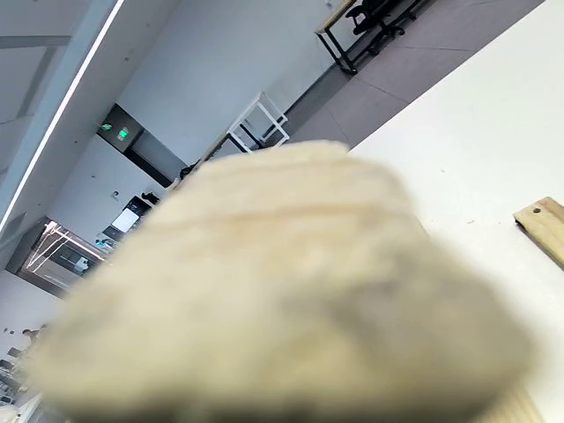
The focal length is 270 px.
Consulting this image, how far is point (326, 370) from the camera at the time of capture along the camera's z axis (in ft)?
0.245

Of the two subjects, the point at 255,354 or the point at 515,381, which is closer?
the point at 255,354

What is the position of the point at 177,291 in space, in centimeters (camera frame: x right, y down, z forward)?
(-3.6, 2.1, 9.4)

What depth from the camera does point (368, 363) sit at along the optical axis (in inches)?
3.07

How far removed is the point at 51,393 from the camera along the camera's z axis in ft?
0.244

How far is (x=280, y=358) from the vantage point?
2.99 inches

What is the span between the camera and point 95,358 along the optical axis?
8.3 centimetres

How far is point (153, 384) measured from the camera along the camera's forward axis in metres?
0.072

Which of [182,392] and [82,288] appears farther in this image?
[82,288]

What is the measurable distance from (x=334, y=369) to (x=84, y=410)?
69 millimetres

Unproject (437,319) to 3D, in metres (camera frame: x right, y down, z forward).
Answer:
(0.060, 0.033, 0.100)

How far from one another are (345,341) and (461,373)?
0.048 m

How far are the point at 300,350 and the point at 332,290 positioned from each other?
2.6 cm

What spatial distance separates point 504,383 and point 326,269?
83 mm

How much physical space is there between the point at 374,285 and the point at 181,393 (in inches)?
2.87

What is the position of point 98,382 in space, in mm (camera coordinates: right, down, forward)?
(-52, 44, 78)

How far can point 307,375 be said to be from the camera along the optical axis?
7.4 cm

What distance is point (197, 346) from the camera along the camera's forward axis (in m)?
0.078

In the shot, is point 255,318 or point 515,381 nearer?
point 255,318

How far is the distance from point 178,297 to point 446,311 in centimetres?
10.1

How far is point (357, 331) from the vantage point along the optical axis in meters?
0.085
